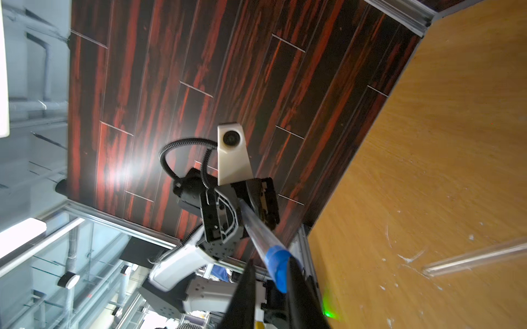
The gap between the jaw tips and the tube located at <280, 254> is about 9 mm.
